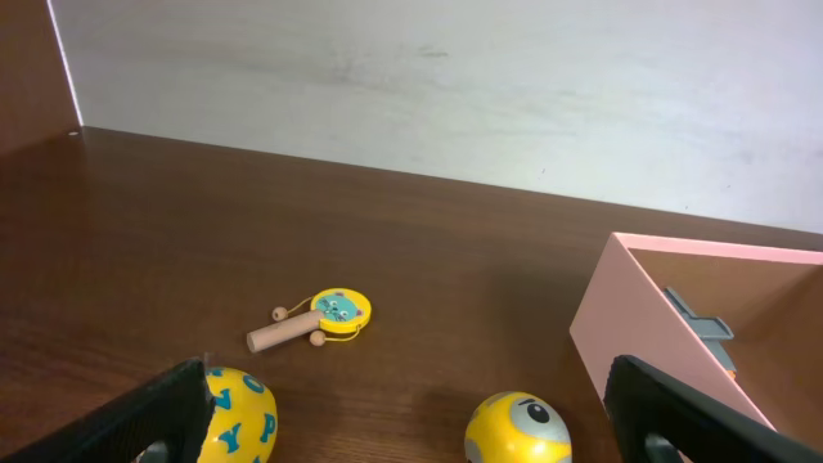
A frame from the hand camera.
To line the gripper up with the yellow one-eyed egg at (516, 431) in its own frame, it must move 11.5 cm down.
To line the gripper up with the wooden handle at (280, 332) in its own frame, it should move 9.7 cm to the left and 12.9 cm down.
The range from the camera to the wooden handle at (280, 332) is 30.7 cm.
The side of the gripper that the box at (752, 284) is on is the right.
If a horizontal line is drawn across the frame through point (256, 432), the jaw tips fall above it.
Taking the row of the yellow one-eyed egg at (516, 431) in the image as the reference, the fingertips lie above it.
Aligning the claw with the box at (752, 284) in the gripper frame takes 27.8 cm to the right and 11.5 cm down.
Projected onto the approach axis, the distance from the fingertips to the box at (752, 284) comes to 21.5 cm.
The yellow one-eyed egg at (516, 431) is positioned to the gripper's right.
